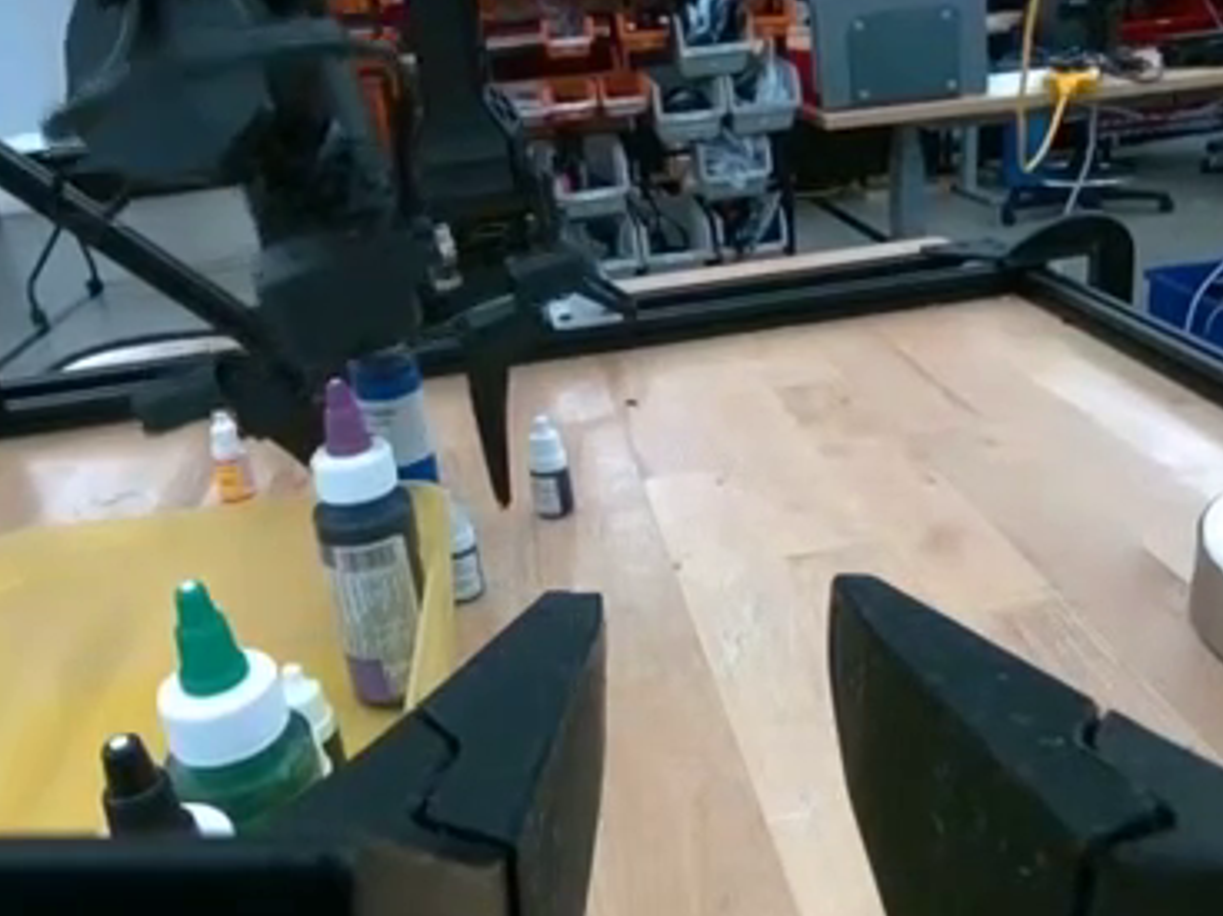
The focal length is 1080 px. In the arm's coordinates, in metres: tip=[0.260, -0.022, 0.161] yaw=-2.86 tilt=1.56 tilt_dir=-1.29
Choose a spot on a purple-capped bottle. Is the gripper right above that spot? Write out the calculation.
Purple-capped bottle: pixel (361, 497)
Where the gripper would land: below the picture
Error right in the picture ≈ -0.103 m
Error up in the picture ≈ 0.222 m
Picture right, in the arm's axes = (cos(yaw), sin(yaw)) = (cos(-2.86), sin(-2.86)) = (-0.961, -0.278)
Picture up, in the arm's axes = (-sin(yaw), cos(yaw)) = (0.278, -0.961)
Move = error right * picture right + error up * picture up = -0.103 * (-0.961, -0.278) + 0.222 * (0.278, -0.961) = (0.161, -0.185) m
Target = tip + move = (0.260, -0.022) + (0.161, -0.185) = (0.421, -0.207) m
Distance to move = sqrt(0.161^2 + (-0.185)^2) = 0.245 m
Lined up (within 0.02 m)? 0.245 >= 0.02, so no
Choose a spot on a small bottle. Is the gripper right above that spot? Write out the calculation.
Small bottle: pixel (244, 757)
Where the gripper would land: below the picture
Error right in the picture ≈ -0.107 m
Error up in the picture ≈ 0.106 m
Picture right, in the arm's axes = (cos(yaw), sin(yaw)) = (cos(-2.86), sin(-2.86)) = (-0.961, -0.278)
Picture up, in the arm's axes = (-sin(yaw), cos(yaw)) = (0.278, -0.961)
Move = error right * picture right + error up * picture up = -0.107 * (-0.961, -0.278) + 0.106 * (0.278, -0.961) = (0.132, -0.072) m
Target = tip + move = (0.260, -0.022) + (0.132, -0.072) = (0.392, -0.094) m
Distance to move = sqrt(0.132^2 + (-0.072)^2) = 0.150 m
Lined up (within 0.02 m)? 0.150 >= 0.02, so no
